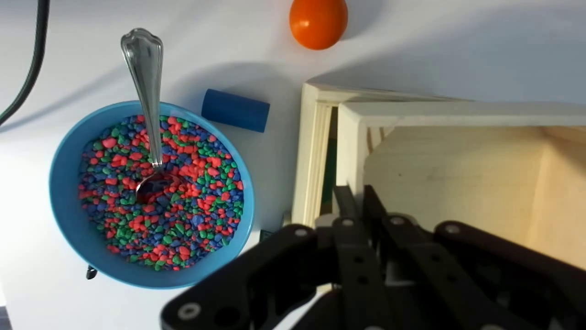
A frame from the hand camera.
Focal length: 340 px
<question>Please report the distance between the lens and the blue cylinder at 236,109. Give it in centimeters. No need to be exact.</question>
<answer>That's 31 cm.</answer>
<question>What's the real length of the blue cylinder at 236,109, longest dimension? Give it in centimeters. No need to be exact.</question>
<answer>Looks like 6 cm.</answer>
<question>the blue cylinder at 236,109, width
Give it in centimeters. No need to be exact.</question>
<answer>About 3 cm, judging by the image.</answer>
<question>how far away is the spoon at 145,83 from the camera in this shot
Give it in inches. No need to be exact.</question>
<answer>Somewhere near 9 in.</answer>
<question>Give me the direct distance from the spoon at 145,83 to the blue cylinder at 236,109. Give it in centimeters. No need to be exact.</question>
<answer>10 cm</answer>
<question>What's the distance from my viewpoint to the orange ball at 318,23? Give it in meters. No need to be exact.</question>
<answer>Roughly 0.28 m from the viewpoint.</answer>
